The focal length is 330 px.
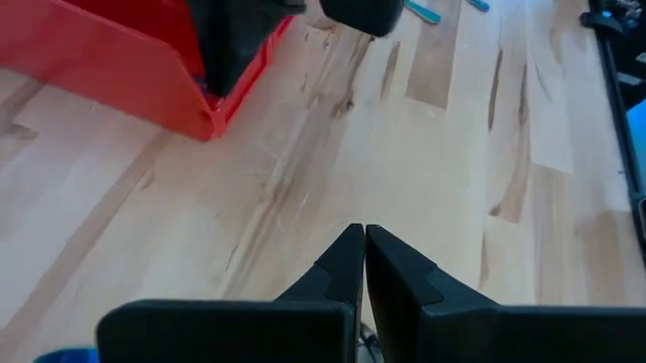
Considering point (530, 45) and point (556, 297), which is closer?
point (556, 297)

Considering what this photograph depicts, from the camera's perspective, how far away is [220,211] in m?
0.252

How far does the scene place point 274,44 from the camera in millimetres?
320

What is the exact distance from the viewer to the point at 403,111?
318 millimetres

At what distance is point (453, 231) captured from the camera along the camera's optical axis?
278mm

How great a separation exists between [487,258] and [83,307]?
0.298m

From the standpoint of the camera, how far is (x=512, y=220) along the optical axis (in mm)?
290

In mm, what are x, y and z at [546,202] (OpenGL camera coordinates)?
(204, -16, -299)

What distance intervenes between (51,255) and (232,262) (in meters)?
0.118

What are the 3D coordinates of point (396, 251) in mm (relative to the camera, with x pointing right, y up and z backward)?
(18, -17, -83)

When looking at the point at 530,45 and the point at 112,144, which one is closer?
the point at 112,144

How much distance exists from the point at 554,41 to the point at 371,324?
43.0 cm

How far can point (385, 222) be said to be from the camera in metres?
0.271

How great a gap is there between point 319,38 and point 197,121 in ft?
0.583

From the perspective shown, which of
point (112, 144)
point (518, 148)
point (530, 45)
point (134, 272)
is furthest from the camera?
point (530, 45)

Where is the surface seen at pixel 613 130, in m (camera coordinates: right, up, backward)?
(0.312, 0.059, -0.352)

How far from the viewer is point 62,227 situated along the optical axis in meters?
0.227

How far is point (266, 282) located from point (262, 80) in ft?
0.624

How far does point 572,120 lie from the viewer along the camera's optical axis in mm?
349

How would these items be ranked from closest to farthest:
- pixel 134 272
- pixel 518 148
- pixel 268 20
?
pixel 268 20, pixel 134 272, pixel 518 148

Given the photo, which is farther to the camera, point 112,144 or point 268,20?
point 112,144

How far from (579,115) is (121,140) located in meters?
0.455

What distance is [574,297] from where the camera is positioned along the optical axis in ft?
0.883
